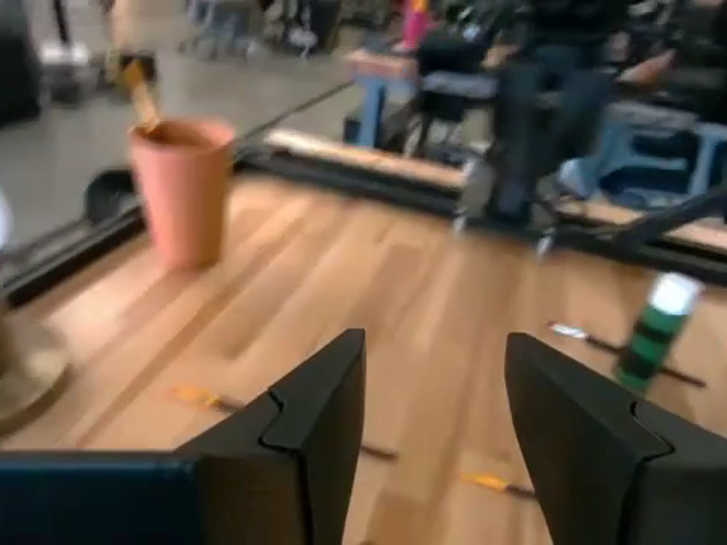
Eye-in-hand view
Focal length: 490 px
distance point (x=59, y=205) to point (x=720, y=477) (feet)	9
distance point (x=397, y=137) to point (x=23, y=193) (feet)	6
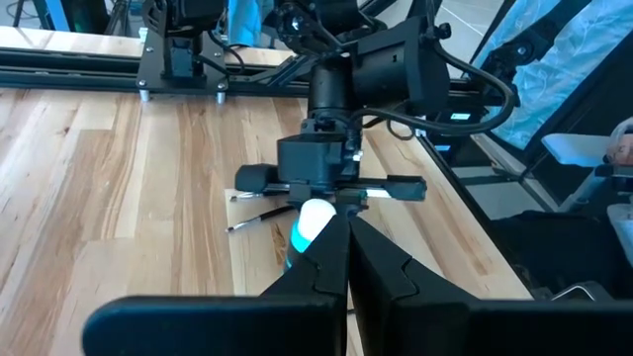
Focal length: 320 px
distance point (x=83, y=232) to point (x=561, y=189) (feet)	8
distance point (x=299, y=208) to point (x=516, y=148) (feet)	7
